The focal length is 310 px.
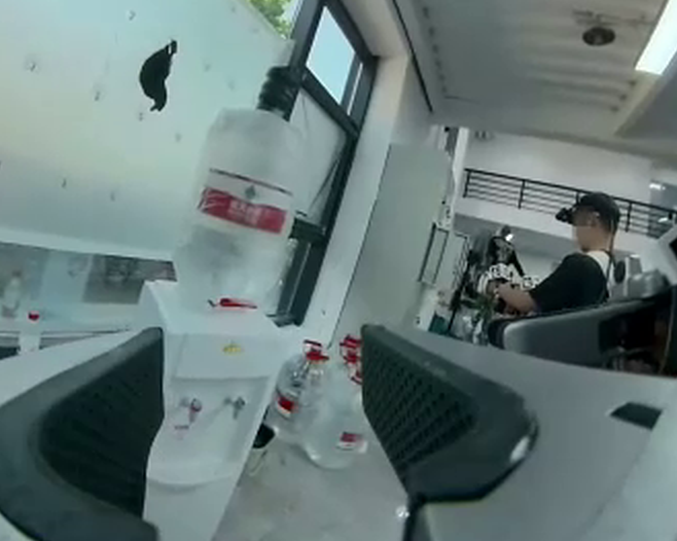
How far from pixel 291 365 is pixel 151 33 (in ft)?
5.41

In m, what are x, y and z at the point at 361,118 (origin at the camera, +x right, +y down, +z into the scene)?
(0.210, -1.136, 2.198)

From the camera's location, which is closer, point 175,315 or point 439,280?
point 175,315

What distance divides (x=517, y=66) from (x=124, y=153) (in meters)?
3.04

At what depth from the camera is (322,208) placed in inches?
86.07

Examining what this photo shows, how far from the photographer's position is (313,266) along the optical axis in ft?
7.61

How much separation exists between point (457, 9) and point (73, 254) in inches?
107.60

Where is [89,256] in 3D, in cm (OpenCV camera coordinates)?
(-85.0, -0.4, 87.3)

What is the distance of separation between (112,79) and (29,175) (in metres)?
0.41

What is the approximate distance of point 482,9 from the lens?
65.93 inches

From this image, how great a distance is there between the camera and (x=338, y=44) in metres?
1.79

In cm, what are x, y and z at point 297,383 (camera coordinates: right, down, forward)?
(-19.2, 58.0, 160.5)

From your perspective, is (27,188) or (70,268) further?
(70,268)

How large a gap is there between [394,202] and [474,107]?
6.174 ft

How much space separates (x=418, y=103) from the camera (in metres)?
2.64

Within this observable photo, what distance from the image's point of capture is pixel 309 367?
5.313ft

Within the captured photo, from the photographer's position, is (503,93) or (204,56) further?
(503,93)

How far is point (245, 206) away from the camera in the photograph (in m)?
0.61

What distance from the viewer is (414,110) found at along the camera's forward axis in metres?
2.56

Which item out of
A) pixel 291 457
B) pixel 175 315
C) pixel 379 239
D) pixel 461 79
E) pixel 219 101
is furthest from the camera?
pixel 461 79

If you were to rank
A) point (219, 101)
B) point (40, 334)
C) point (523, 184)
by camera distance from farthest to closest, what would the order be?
1. point (523, 184)
2. point (219, 101)
3. point (40, 334)

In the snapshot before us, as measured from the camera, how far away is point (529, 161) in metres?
7.42

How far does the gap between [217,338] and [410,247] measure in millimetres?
1691
